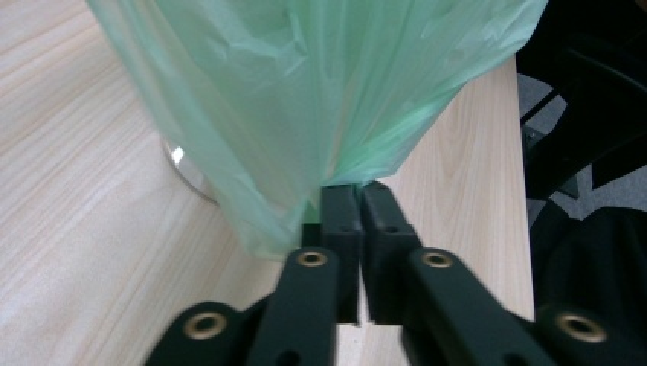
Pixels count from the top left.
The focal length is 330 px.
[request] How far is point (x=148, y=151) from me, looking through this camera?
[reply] about 0.196 m
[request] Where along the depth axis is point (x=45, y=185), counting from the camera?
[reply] about 0.170 m
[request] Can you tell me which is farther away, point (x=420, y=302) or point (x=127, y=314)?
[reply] point (x=127, y=314)
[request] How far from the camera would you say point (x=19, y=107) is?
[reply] about 0.188 m
